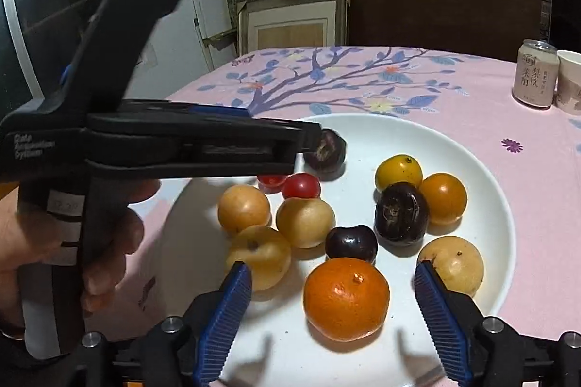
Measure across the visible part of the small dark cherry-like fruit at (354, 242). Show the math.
Real size ≈ 3.3 cm
Edge pixels: (325, 239), (377, 245)
Apparent size = √((377 - 325)² + (245 - 239)²) = 52 px
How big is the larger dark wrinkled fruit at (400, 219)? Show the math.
Real size ≈ 4.2 cm
Edge pixels: (398, 246), (405, 182)
Apparent size = √((405 - 398)² + (246 - 182)²) = 64 px
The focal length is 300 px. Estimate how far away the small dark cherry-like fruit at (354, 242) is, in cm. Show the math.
Depth = focal length · real size / apparent size = 300 · 3.3 / 52 = 19.0 cm
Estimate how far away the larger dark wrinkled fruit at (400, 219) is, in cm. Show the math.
Depth = focal length · real size / apparent size = 300 · 4.2 / 64 = 19.7 cm
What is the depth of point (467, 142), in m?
0.303
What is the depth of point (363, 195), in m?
0.249
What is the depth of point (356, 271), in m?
0.149
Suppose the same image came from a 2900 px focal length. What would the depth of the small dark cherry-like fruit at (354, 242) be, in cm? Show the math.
Depth = focal length · real size / apparent size = 2900 · 3.3 / 52 = 184.0 cm
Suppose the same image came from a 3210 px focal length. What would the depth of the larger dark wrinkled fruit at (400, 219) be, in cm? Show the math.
Depth = focal length · real size / apparent size = 3210 · 4.2 / 64 = 210.7 cm
